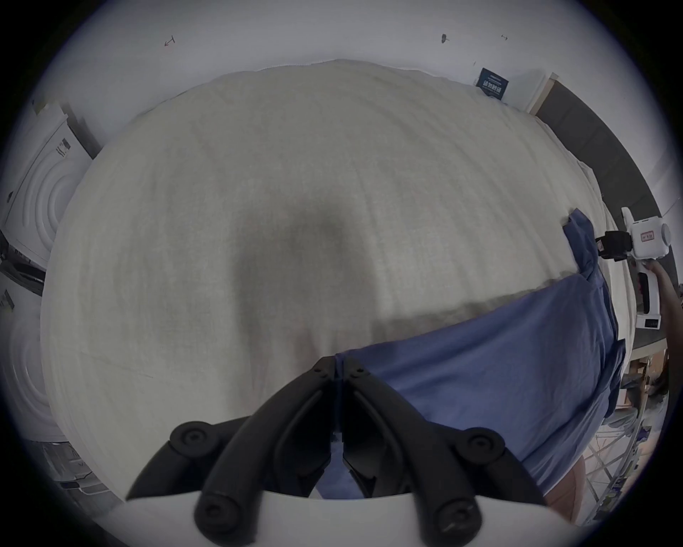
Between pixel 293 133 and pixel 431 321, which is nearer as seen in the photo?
pixel 431 321

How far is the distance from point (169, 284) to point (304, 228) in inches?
5.63

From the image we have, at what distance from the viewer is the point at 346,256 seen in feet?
0.54

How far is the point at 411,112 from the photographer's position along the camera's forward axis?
0.26 m

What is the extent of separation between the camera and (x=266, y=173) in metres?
0.19

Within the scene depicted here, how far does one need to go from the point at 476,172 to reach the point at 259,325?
12.40 inches

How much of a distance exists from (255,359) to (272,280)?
0.06 meters

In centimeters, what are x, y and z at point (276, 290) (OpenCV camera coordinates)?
(-5.1, 1.2, 15.2)

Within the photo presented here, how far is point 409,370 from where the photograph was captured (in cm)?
13.8

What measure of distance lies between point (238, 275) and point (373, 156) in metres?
0.19

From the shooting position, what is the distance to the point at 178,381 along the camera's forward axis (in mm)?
121

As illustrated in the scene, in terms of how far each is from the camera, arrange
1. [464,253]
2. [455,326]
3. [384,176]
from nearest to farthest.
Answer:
[455,326] → [464,253] → [384,176]

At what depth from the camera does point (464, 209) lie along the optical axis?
190mm

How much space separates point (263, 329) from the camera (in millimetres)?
142

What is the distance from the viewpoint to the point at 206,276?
15.2 cm

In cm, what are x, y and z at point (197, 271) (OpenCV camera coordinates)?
(-13.1, -0.3, 15.3)

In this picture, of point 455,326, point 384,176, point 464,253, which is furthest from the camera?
point 384,176

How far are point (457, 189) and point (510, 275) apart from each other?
11.5cm

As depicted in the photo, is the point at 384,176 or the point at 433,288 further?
the point at 384,176

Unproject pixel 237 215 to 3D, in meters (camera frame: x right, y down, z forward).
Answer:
(-0.101, -0.057, 0.173)

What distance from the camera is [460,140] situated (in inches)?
9.58

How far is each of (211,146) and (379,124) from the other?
0.25 m
